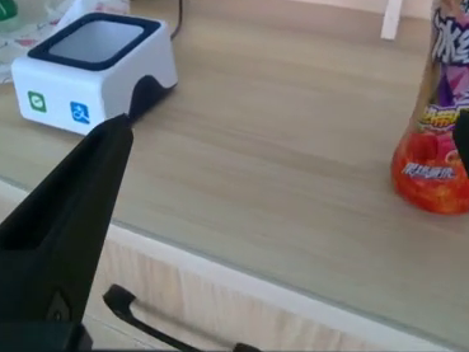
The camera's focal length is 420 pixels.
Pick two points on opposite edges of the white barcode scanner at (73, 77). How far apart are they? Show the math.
True size ≈ 14.2 cm
Edges: (15, 94), (171, 50)
Size in pixels = √((171 - 15)² + (94 - 50)²) = 162 px
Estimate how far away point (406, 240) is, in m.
0.261
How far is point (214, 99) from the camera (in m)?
0.410
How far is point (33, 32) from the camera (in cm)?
55.8
